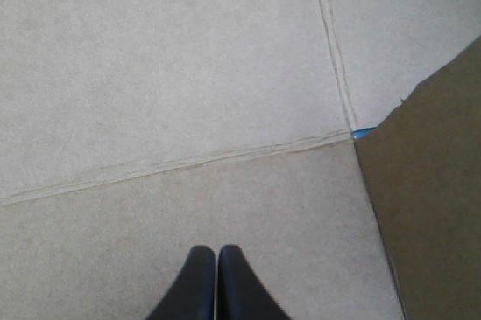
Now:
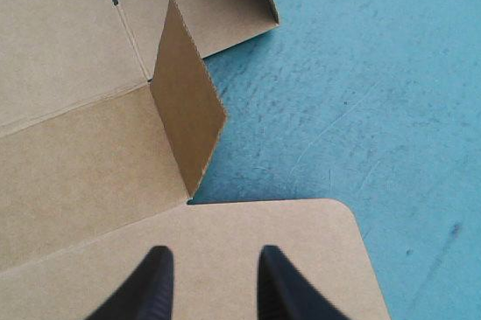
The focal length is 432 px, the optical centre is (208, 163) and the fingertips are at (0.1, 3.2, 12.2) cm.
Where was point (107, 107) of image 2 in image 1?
[271, 166]
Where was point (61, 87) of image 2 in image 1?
[202, 121]
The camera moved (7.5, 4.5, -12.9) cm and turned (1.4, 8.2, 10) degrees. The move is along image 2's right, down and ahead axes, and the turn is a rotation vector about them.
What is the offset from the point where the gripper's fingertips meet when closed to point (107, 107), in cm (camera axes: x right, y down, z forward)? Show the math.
Match in image 1: (271, 166)
Lens distortion: small
With the camera's turn undone = (271, 166) rotated by (-1.4, -8.2, -10) degrees = (210, 171)
Parallax in x = 210 - 107 = 103 px
Pixels from centre = 210 - 208 = 2 px
Depth = (focal length · move right - pixels from centre · move ahead) / parallax = (432 · 7.5 - 2 · (-12.9)) / 103 = (3240 - (-25.8)) / 103 = 3265.8 / 103 = 31.7 cm
Right of the camera = (x - centre x) · depth / focal length = (107 - 208) · 31.7 / 432 = -7.4 cm
Down from the camera = (y - centre y) · depth / focal length = (107 - 163) · 31.7 / 432 = -4.1 cm
Offset = (right, down, depth) - fingertips = (-7.4, -4.1, 31.7) - (0.1, 3.2, 12.2) = (-7.5, -7.3, 19.5) cm
Between the fingers? no
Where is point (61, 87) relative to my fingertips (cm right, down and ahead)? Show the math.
Match in image 1: (202, 121)
Lens distortion: small
With the camera's turn undone = (202, 121) rotated by (-1.4, -8.2, -10) degrees = (134, 138)
Parallax in x = 134 - 61 = 73 px
Pixels from centre = 134 - 208 = -74 px
Depth = (focal length · move right - pixels from centre · move ahead) / parallax = (432 · 7.5 - (-74) · (-12.9)) / 73 = (3240 - 954.6) / 73 = 2285.4 / 73 = 31.3 cm
Right of the camera = (x - centre x) · depth / focal length = (61 - 208) · 31.3 / 432 = -10.7 cm
Down from the camera = (y - centre y) · depth / focal length = (87 - 163) · 31.3 / 432 = -5.5 cm
Offset = (right, down, depth) - fingertips = (-10.7, -5.5, 31.3) - (0.1, 3.2, 12.2) = (-10.8, -8.7, 19.1) cm
Between the fingers? no
